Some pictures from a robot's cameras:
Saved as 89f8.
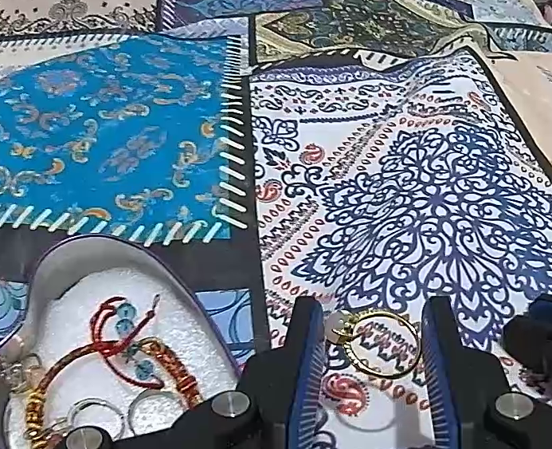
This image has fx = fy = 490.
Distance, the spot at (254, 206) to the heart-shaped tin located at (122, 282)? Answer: About 3.5 inches apart.
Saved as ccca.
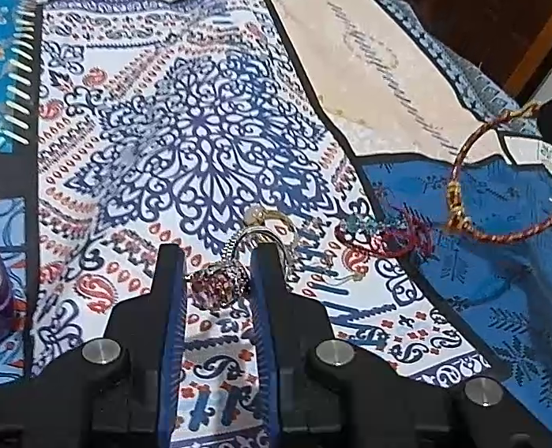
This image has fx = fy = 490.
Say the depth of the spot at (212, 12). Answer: It's 11.9 inches away.
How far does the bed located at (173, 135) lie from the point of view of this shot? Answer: Close to 8.7 inches.
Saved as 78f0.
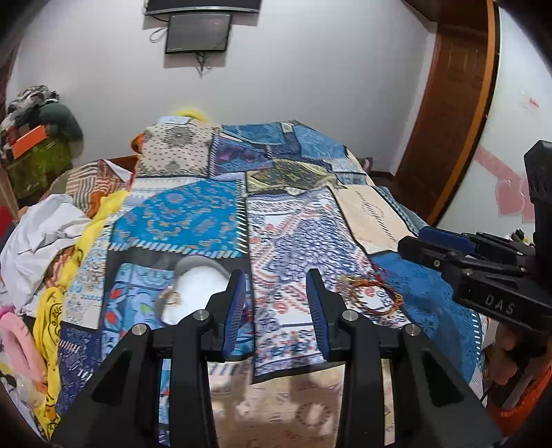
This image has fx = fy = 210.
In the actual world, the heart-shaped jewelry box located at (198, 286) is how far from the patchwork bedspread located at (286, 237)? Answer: I'd say 6.1 inches.
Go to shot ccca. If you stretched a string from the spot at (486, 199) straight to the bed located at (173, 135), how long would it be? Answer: I'd say 7.2 inches.
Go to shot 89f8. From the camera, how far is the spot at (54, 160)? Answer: Looks like 10.2 inches.
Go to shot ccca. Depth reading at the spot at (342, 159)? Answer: I'd estimate 9.7 inches.
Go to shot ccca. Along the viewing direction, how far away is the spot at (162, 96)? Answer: I'd say 10.0 inches.
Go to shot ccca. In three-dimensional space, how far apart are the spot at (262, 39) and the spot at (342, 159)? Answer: Just about 4.1 inches.
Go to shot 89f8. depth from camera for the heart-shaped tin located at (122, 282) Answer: The depth is 7.7 inches.
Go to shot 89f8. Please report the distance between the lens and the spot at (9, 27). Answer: Close to 18.6 inches.
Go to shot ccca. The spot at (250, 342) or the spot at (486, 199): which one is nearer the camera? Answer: Should be the spot at (250, 342).
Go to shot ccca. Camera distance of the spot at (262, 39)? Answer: Around 11.5 inches.
